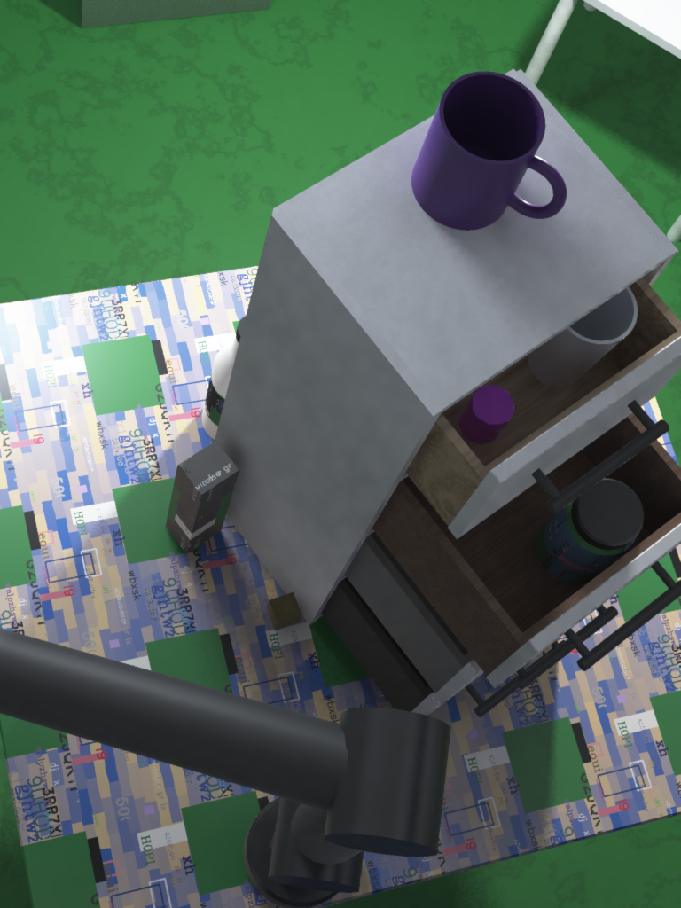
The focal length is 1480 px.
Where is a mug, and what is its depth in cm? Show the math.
Location: (487, 132)
Edge pixels: (471, 73), (494, 222)
Size in pixels = √((494 − 471)² + (222 − 73)²) = 151 px
True size ≈ 11.5 cm
Depth = focal length × true size ÷ size in pixels = 1480 × 11.5 ÷ 151 = 112.7 cm
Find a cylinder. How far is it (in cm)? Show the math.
Location: (486, 414)
Edge pixels: (468, 402), (504, 426)
Size in pixels = √((504 − 468)² + (426 − 402)²) = 43 px
True size ≈ 3.4 cm
Depth = focal length × true size ÷ size in pixels = 1480 × 3.4 ÷ 43 = 117.0 cm
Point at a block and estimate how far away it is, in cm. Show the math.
Location: (284, 611)
Edge pixels: (279, 597), (289, 625)
Size in pixels = √((289 − 279)² + (625 − 597)²) = 30 px
True size ≈ 3.2 cm
Depth = focal length × true size ÷ size in pixels = 1480 × 3.2 ÷ 30 = 157.9 cm
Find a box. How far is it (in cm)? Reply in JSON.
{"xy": [201, 496], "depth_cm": 142.8}
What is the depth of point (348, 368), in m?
1.137
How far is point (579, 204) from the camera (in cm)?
114.9
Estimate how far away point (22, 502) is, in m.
1.586
